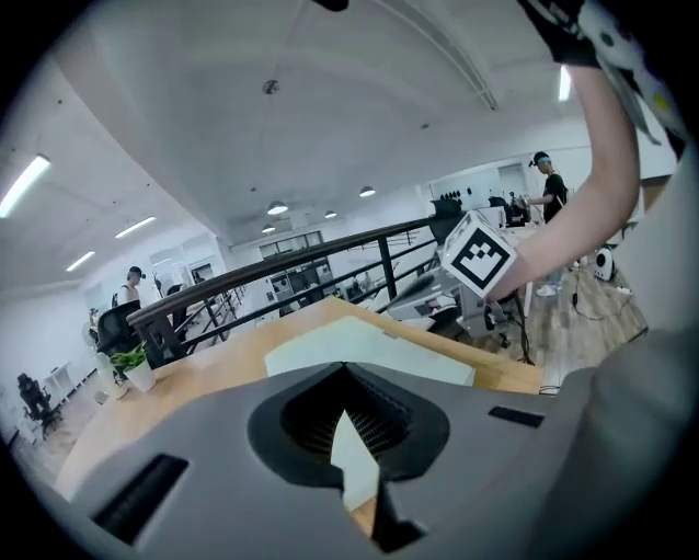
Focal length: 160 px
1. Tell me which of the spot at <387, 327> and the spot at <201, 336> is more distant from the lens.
I think the spot at <201, 336>.
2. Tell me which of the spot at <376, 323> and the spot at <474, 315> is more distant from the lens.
I think the spot at <376, 323>.
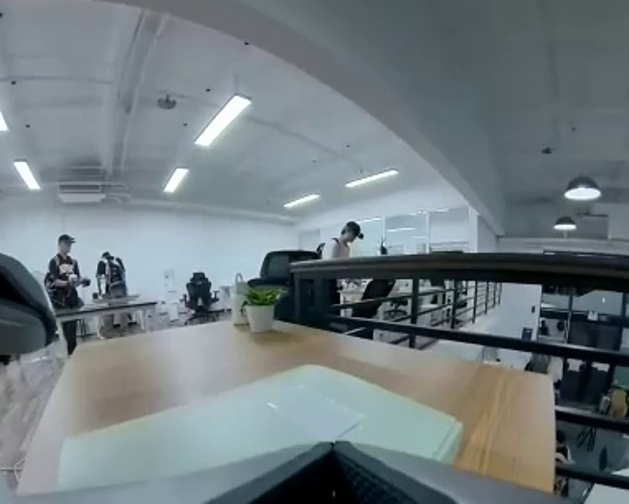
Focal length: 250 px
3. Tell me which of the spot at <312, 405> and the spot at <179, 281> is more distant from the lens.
I think the spot at <179, 281>.
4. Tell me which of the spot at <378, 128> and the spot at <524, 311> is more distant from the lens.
I think the spot at <524, 311>.
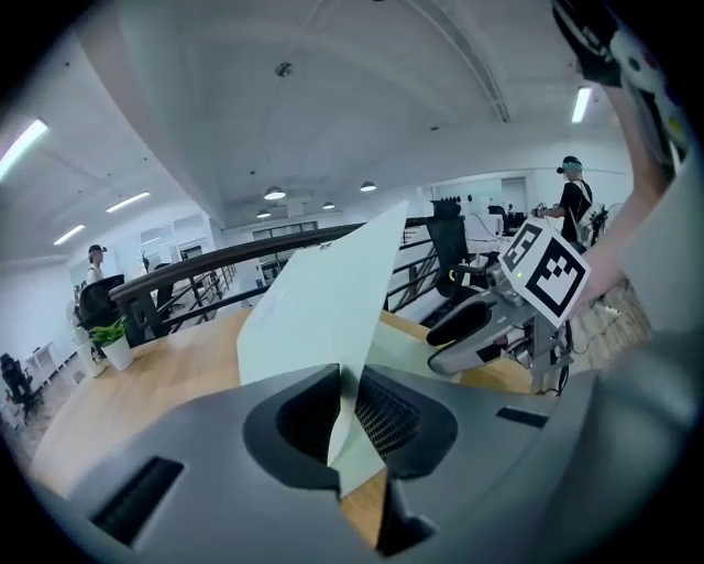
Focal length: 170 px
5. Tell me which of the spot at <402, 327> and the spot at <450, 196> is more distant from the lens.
I think the spot at <450, 196>.
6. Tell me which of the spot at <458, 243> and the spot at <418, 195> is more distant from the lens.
I think the spot at <418, 195>.
